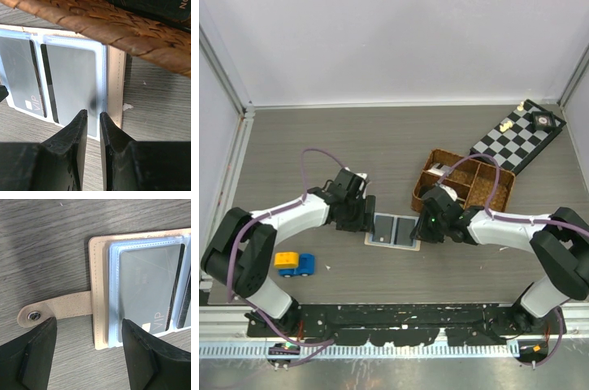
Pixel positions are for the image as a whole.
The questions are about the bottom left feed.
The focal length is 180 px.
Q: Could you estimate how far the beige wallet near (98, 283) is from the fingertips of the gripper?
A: Approximately 3.4 cm
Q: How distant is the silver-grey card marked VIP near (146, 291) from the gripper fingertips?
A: Approximately 5.5 cm
